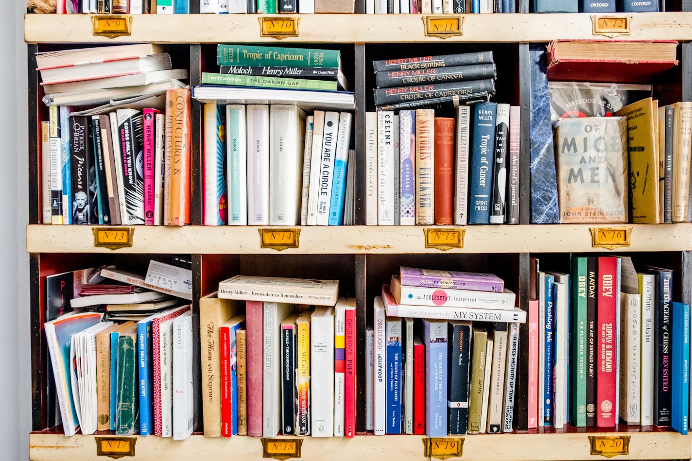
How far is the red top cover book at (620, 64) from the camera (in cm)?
96.5
